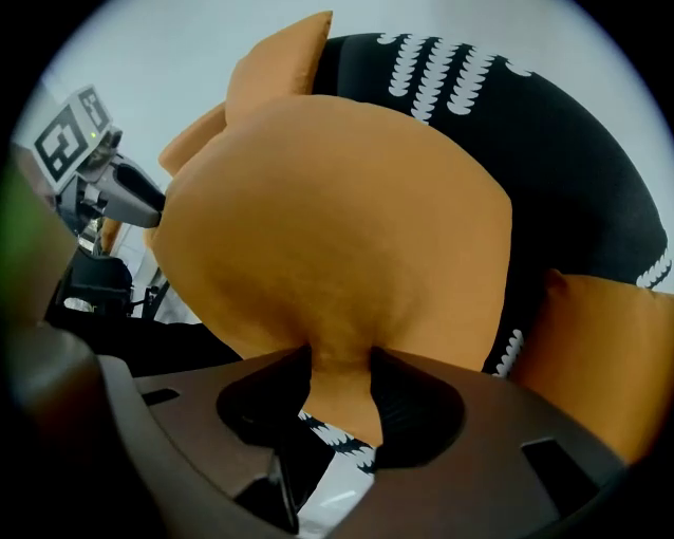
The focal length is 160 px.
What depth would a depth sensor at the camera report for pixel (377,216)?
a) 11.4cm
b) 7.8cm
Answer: a) 11.4cm
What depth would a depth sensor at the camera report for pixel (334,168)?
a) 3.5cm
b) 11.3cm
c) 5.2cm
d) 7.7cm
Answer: b) 11.3cm
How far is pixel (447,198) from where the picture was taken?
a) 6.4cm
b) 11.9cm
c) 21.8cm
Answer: b) 11.9cm
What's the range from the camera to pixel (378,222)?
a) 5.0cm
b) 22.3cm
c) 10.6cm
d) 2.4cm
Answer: c) 10.6cm
